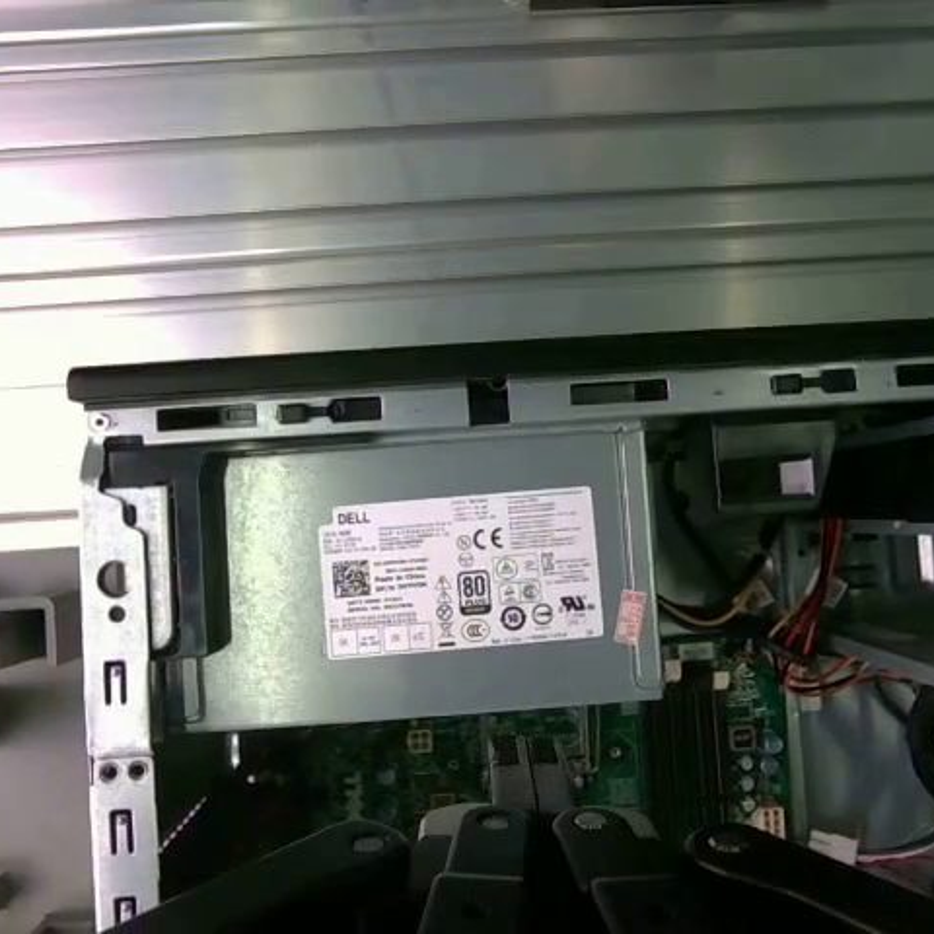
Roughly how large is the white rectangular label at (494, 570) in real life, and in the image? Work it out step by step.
Physical size ≈ 7.6 cm
Edge pixels: (324, 584), (595, 562)
Apparent size = √((595 - 324)² + (584 - 562)²) = 272 px
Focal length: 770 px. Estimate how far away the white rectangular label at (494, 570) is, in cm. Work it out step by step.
Distance from the camera = focal length × physical size / apparent size = 770 × 7.6 / 272 = 21.5 cm
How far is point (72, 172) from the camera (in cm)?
37.7
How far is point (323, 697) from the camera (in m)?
0.214
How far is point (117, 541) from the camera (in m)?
0.200
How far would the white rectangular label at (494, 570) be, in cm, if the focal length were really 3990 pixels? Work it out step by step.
Distance from the camera = focal length × physical size / apparent size = 3990 × 7.6 / 272 = 111.5 cm
